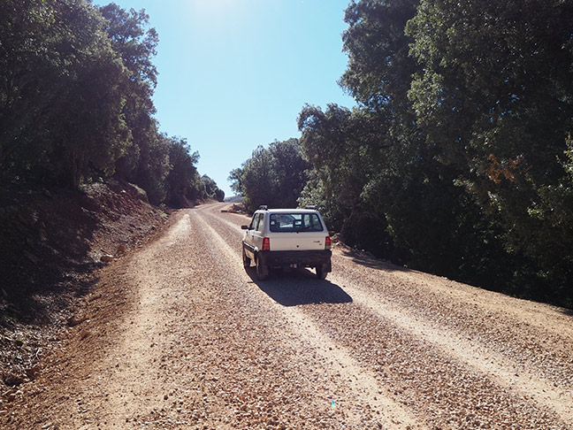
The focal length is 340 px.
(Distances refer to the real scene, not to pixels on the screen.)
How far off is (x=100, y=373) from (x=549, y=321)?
844 centimetres

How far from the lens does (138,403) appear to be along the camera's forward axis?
3.81 m

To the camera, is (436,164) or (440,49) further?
(436,164)

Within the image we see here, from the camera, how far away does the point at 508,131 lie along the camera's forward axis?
9730 millimetres

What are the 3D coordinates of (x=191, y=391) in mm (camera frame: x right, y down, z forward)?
(-1137, 2106, 4003)

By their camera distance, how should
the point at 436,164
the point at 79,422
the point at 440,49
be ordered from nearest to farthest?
the point at 79,422, the point at 440,49, the point at 436,164

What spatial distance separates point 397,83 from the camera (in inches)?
648

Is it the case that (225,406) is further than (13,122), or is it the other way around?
(13,122)

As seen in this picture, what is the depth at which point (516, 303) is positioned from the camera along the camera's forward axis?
9.05 meters

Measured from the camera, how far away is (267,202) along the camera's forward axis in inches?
1868

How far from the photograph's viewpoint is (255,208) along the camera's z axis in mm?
49237

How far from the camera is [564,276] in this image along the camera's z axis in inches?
444

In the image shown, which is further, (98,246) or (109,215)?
(109,215)

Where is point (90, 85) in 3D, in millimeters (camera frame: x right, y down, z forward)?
(-7902, -5223, 13440)

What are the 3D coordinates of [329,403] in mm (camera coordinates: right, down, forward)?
(477, 2099, 3773)

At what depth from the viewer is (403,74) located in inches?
642

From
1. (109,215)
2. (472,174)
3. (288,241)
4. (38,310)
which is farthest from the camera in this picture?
(109,215)

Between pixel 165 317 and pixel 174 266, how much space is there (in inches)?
204

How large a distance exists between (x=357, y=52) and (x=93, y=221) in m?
16.6

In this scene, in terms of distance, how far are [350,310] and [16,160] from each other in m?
13.9

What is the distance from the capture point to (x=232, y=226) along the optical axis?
87.3ft

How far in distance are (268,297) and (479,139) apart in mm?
8189

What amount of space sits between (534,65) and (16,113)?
51.2 ft
